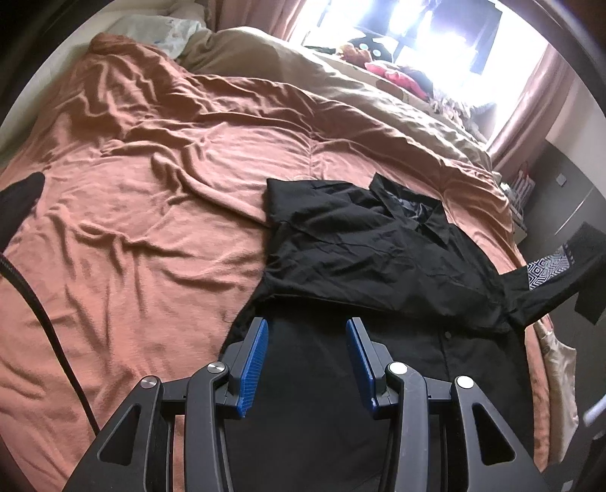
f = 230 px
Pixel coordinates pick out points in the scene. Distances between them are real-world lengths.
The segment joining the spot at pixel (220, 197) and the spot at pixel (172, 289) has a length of 5.4 inches.
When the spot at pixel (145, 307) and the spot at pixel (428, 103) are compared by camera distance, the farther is the spot at pixel (428, 103).
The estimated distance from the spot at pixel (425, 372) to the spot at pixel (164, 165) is 16.9 inches.
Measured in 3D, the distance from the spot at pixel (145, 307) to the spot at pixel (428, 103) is 67.0 inches.
